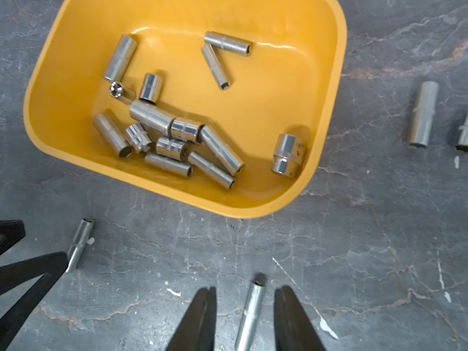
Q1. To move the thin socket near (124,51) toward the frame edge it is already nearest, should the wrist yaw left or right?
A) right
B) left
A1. A)

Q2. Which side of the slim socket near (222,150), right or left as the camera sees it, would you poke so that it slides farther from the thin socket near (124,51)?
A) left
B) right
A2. A)

